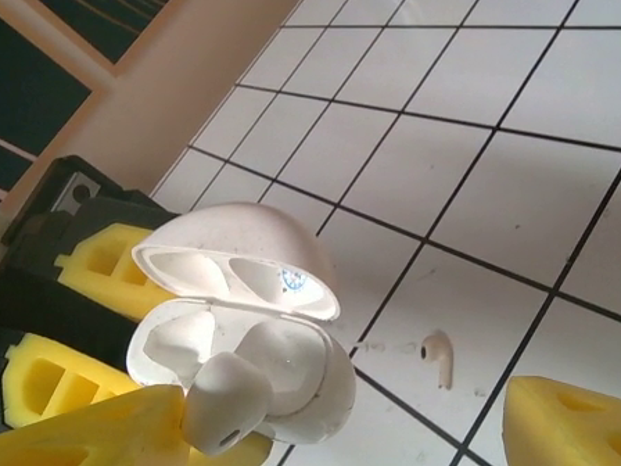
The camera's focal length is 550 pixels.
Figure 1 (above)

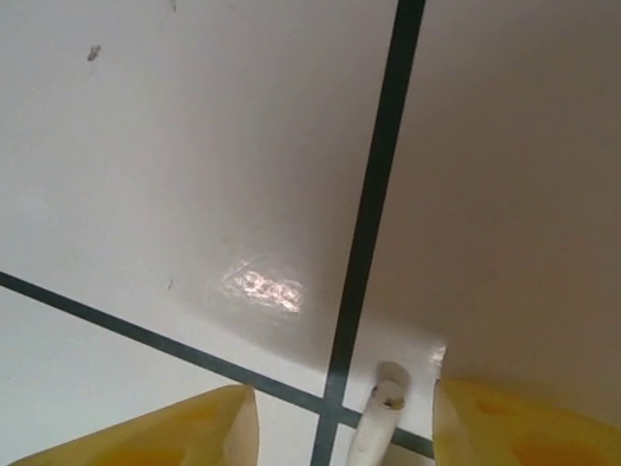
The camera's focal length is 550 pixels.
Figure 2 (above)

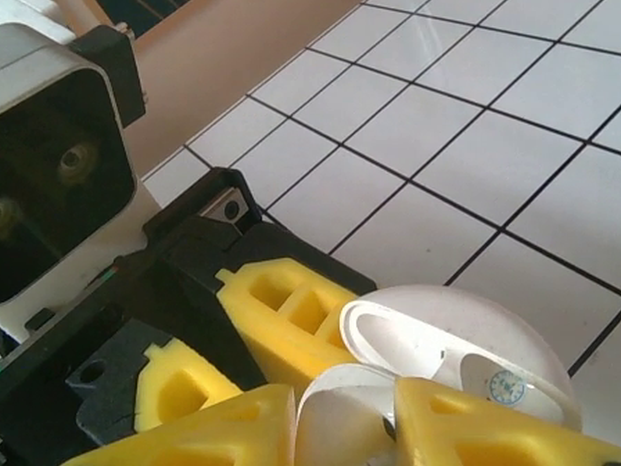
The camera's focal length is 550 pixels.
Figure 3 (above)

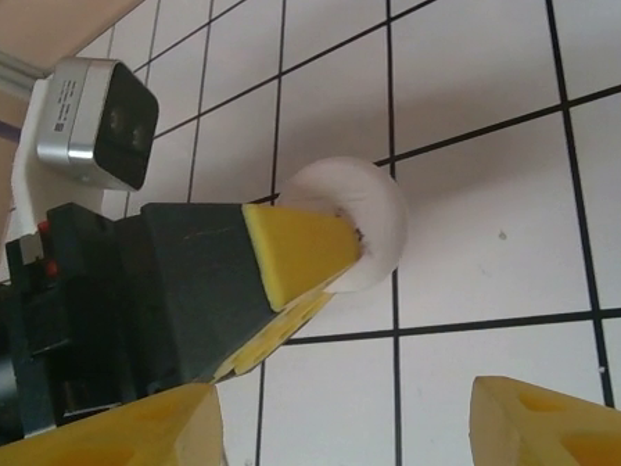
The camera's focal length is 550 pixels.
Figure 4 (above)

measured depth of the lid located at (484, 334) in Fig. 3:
9 centimetres
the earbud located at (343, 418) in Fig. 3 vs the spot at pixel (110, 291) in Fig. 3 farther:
The spot at pixel (110, 291) in Fig. 3
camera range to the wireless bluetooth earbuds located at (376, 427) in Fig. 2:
10 centimetres
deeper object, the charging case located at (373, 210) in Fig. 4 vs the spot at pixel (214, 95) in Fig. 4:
The spot at pixel (214, 95) in Fig. 4
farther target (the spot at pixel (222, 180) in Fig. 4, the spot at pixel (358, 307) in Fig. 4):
The spot at pixel (222, 180) in Fig. 4
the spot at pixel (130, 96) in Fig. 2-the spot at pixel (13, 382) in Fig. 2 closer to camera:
The spot at pixel (130, 96) in Fig. 2
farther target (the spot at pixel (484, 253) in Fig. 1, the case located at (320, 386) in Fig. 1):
The spot at pixel (484, 253) in Fig. 1
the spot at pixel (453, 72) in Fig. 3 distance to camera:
53 centimetres
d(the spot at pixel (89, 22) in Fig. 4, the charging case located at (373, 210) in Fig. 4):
69 centimetres
